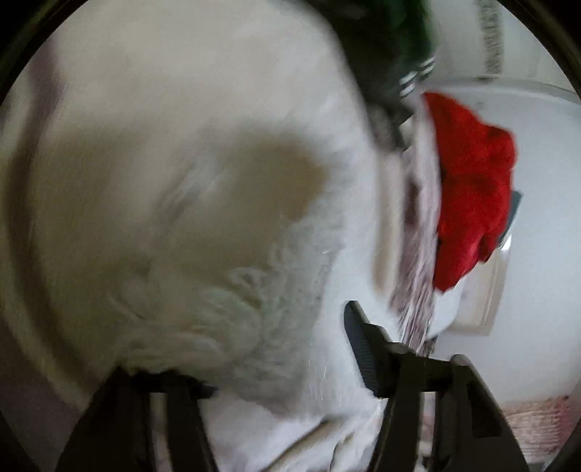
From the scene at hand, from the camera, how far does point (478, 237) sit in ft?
2.912

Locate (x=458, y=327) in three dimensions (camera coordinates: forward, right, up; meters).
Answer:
(1.466, 1.445, -0.702)

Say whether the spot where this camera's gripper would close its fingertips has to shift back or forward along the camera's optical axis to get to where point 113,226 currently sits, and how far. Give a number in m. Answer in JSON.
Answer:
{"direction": "back", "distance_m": 0.053}

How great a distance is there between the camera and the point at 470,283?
53.85 inches

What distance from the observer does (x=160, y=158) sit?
0.295 ft

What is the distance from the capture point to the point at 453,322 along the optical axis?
149.7 centimetres

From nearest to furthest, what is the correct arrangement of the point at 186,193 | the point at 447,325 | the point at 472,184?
the point at 186,193 → the point at 472,184 → the point at 447,325

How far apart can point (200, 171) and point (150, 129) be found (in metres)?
0.038

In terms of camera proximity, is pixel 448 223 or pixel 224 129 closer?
pixel 224 129

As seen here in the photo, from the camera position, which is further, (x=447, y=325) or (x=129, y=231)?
(x=447, y=325)

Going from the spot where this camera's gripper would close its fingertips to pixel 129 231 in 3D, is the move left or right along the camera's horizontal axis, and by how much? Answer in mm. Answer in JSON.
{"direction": "left", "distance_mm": 77}

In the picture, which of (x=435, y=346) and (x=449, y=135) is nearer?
(x=449, y=135)

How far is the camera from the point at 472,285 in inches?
53.57

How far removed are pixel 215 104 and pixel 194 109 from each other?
0.047ft

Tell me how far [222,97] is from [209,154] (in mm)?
39

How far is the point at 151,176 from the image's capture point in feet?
0.291

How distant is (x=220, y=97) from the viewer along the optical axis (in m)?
0.106

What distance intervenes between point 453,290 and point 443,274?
462 mm

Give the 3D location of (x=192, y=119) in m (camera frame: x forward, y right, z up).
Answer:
(0.098, -0.055, 0.070)

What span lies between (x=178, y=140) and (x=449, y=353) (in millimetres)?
2409

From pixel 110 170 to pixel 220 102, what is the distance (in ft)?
0.243

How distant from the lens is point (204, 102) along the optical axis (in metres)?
0.100

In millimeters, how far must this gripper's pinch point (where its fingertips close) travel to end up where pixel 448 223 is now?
1181

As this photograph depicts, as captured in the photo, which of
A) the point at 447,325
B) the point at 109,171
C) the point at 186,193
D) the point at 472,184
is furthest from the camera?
the point at 447,325

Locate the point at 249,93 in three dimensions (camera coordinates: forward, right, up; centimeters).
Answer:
(12.0, -2.9, 10.2)

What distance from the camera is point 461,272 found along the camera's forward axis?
95.3cm

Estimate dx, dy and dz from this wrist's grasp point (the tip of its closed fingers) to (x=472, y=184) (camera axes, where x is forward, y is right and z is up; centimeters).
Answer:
(72.5, 94.4, 36.6)
